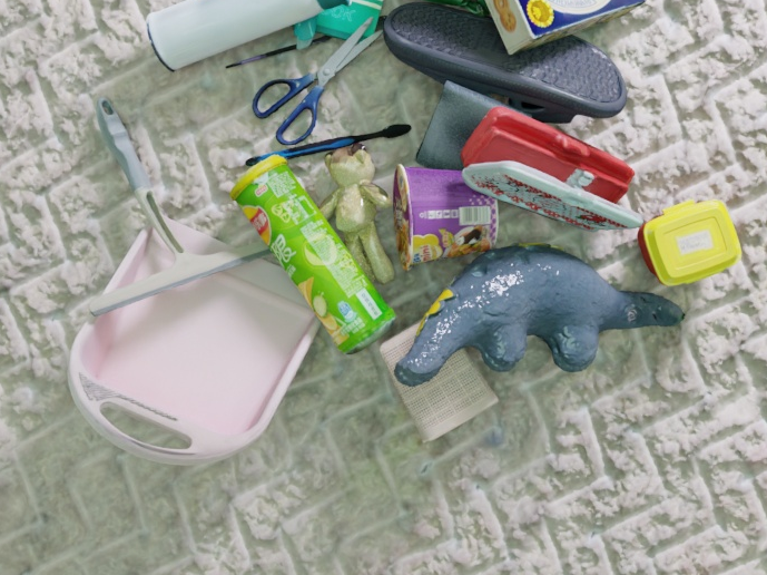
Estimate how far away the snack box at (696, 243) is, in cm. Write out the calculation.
Edge pixels: (643, 259), (734, 224)
Physical size parallel to the image plane ≈ 10.3 cm
Size in the image = √((734 − 643)² + (259 − 224)²) = 97 px
Focal length ≈ 1020 px
Depth = focal length × physical size ÷ size in the image = 1020 × 10.3 ÷ 97 = 108.3 cm
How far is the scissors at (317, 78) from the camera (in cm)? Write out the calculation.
Edge pixels: (253, 113), (381, 33)
Physical size parallel to the image plane ≈ 16.6 cm
Size in the image = √((381 − 253)² + (113 − 33)²) = 151 px
Depth = focal length × physical size ÷ size in the image = 1020 × 16.6 ÷ 151 = 112.1 cm
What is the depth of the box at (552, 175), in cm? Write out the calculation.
Edge pixels: (465, 144), (644, 220)
Physical size parallel to the image plane ≈ 19.8 cm
Size in the image = √((644 − 465)² + (220 − 144)²) = 194 px
Depth = focal length × physical size ÷ size in the image = 1020 × 19.8 ÷ 194 = 104.1 cm
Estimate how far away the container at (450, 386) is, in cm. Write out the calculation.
Edge pixels: (405, 328), (464, 423)
Physical size parallel to the image plane ≈ 11.9 cm
Size in the image = √((464 − 405)² + (423 − 328)²) = 112 px
Depth = focal length × physical size ÷ size in the image = 1020 × 11.9 ÷ 112 = 108.4 cm
